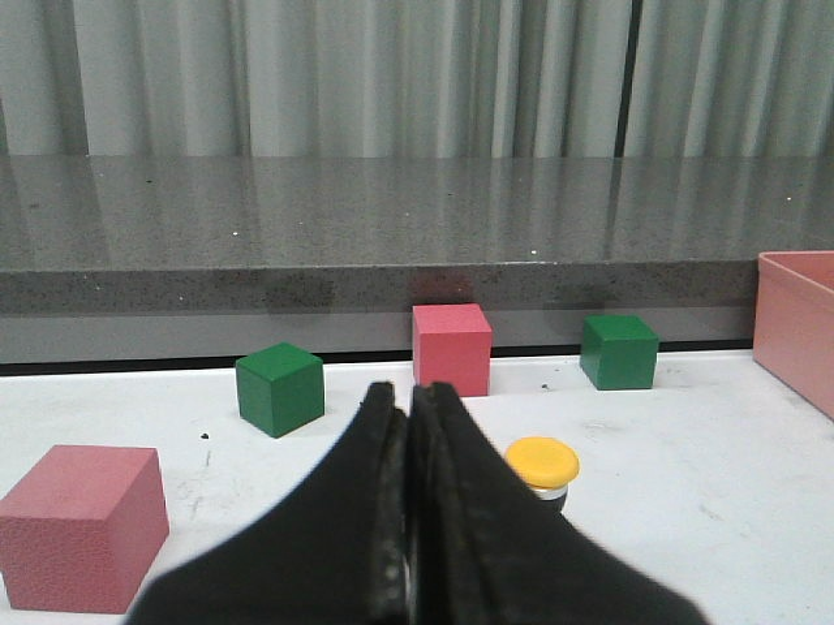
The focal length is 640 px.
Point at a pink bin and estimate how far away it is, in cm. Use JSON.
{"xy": [795, 306], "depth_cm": 53.5}
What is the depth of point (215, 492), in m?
0.417
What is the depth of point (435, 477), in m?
0.088
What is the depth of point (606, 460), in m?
0.457
